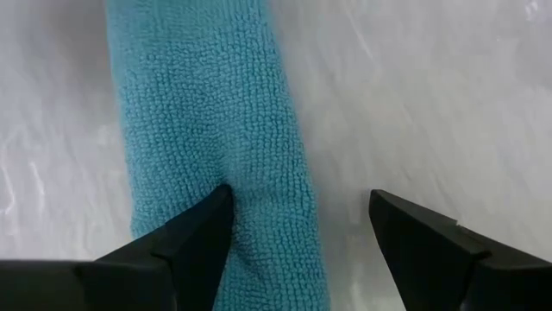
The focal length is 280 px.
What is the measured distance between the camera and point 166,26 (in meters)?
0.112

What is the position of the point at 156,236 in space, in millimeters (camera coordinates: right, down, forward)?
(-30, 19, 69)

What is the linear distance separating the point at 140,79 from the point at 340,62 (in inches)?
3.26

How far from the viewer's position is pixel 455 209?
115 millimetres

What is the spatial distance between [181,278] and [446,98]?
0.120 metres

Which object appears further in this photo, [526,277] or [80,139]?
[80,139]

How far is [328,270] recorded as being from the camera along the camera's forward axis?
0.374 feet

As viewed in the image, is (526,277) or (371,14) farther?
(371,14)

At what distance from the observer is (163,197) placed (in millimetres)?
107

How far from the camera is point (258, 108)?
0.110 meters

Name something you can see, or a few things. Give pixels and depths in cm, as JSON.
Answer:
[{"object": "roll", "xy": [207, 112], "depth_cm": 11.3}]

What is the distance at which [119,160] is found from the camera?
123 millimetres

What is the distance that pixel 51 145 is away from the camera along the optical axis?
12.3cm

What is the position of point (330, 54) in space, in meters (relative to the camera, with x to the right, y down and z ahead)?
(0.023, -0.045, 0.121)

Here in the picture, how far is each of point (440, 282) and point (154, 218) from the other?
0.315ft

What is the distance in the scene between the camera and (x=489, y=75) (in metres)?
0.117

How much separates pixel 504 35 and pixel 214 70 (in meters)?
0.123

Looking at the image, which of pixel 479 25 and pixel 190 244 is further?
pixel 479 25
